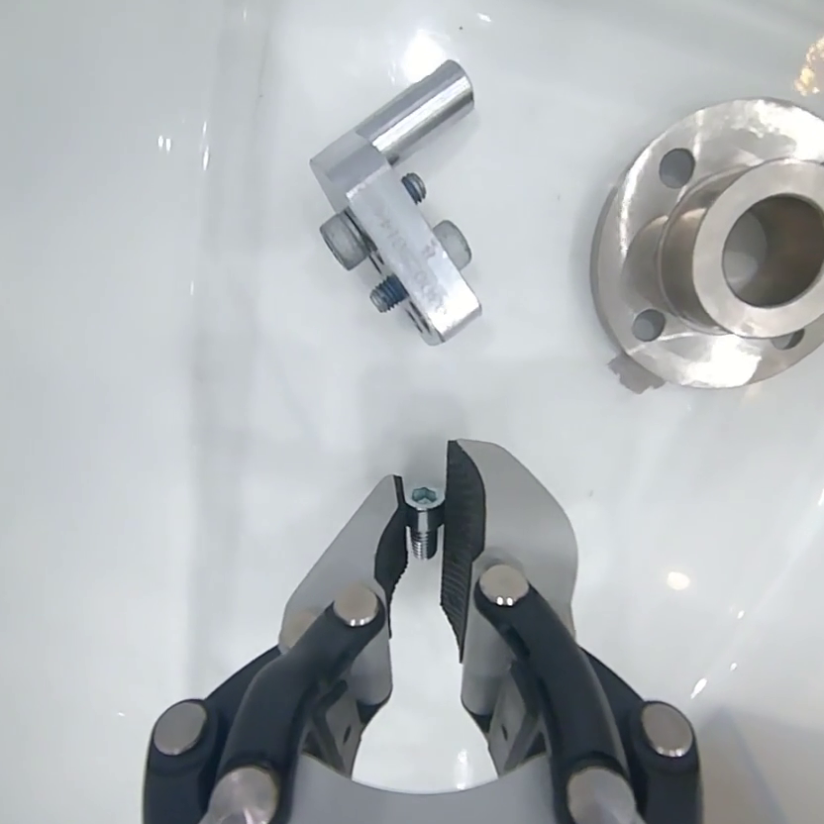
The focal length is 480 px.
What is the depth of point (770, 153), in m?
0.116
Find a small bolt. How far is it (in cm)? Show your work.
Location: (426, 500)
Edges: (425, 486), (425, 559)
Size in pixels = 559 - 486 = 73 px
Physical size ≈ 1.8 cm
Distance = focal length * physical size / size in pixels = 480 * 1.8 / 73 = 11.8 cm
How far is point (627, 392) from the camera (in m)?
0.148
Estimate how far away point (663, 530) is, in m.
0.165
